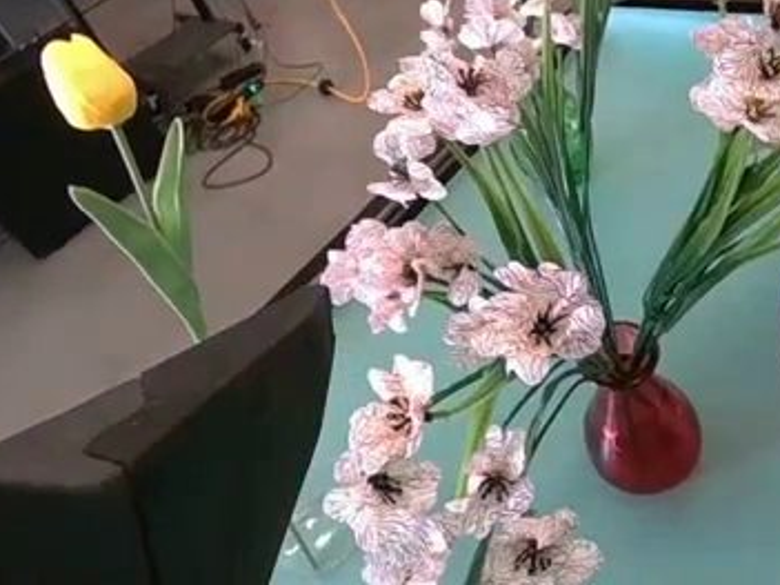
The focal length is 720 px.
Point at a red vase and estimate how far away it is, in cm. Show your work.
Location: (638, 430)
Opposite edges: (590, 408), (692, 408)
Size in the image = 692 − 590 = 102 px
True size ≈ 5.9 cm
Depth = focal length × true size ÷ size in the image = 720 × 5.9 ÷ 102 = 41.6 cm
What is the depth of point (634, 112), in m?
0.702
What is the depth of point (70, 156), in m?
2.539
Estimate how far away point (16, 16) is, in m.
2.904
